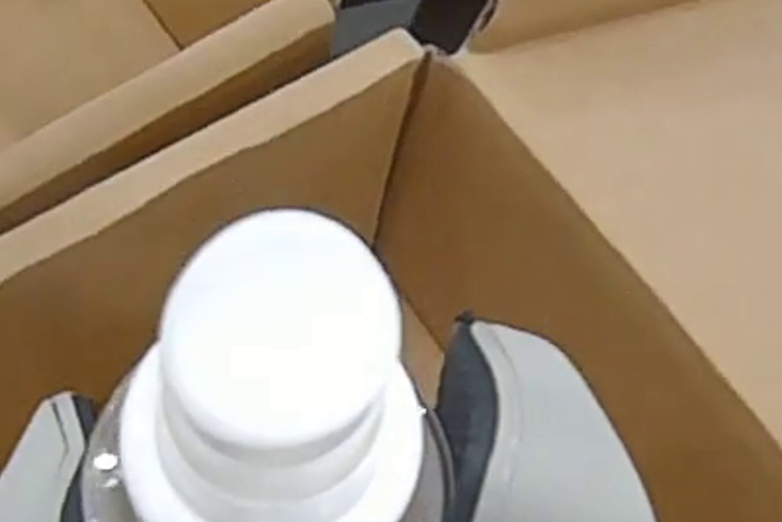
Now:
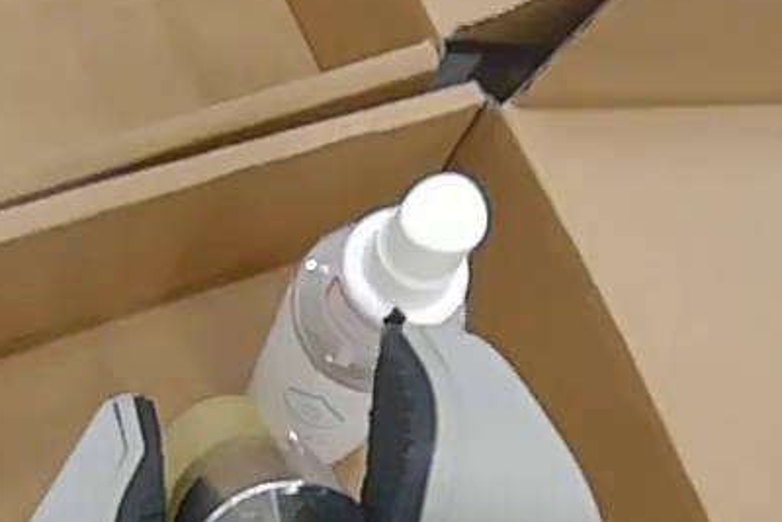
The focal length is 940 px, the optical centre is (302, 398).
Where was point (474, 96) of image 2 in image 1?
[407, 50]
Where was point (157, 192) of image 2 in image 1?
out of view
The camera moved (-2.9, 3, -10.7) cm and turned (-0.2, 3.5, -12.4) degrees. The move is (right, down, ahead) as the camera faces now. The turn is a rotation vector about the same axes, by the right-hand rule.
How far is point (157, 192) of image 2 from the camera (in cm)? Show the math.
In image 1: out of view, so can't triangulate
Depth by eye ≈ 24.0 cm
